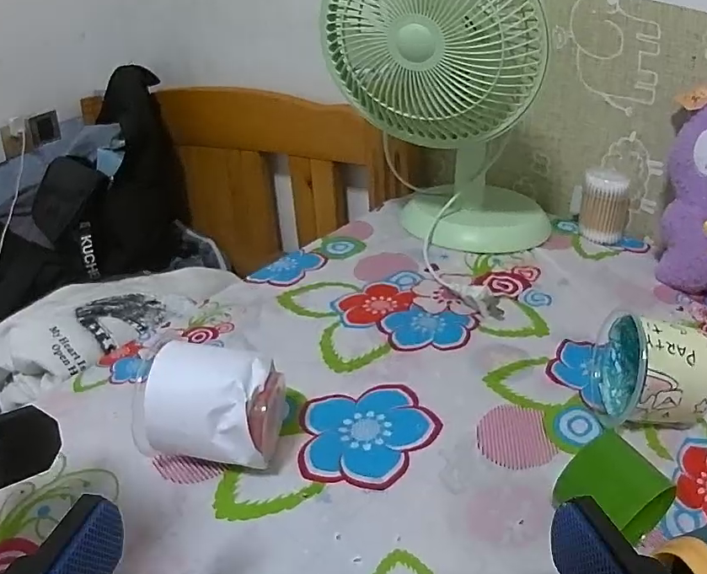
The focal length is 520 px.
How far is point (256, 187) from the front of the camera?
90.9cm

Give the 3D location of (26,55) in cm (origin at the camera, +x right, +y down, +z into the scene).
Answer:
(-81.5, -62.4, 104.0)

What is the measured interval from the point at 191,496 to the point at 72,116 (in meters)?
1.29

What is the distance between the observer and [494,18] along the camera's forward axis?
386mm

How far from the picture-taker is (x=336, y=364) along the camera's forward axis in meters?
0.37

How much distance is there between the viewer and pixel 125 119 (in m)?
0.86

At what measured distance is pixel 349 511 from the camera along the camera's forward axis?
0.26m

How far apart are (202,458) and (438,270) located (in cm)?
30.0

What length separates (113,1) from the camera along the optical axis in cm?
99.0

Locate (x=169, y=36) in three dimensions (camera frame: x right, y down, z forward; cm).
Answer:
(-36.3, -52.0, 92.5)

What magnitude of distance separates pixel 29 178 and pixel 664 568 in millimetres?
1410

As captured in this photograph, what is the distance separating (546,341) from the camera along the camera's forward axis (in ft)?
1.26

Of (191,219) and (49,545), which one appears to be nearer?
(49,545)

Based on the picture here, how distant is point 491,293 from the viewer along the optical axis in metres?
0.45

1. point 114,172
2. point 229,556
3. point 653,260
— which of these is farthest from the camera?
point 114,172

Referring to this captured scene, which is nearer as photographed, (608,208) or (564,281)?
(564,281)

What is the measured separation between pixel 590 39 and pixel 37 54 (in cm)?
124.8
